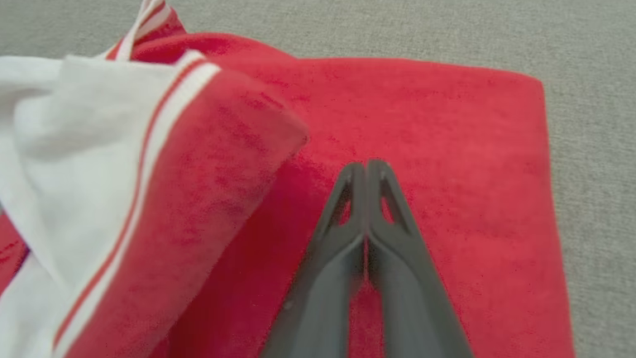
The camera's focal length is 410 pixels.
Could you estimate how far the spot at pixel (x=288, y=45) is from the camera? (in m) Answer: 0.227 metres
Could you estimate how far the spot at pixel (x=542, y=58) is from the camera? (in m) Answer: 0.207 metres
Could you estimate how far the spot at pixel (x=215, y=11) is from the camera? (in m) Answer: 0.256 metres
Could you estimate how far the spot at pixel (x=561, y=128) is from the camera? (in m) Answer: 0.176 metres
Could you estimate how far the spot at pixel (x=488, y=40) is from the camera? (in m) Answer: 0.220 metres
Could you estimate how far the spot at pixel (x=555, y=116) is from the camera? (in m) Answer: 0.180 metres
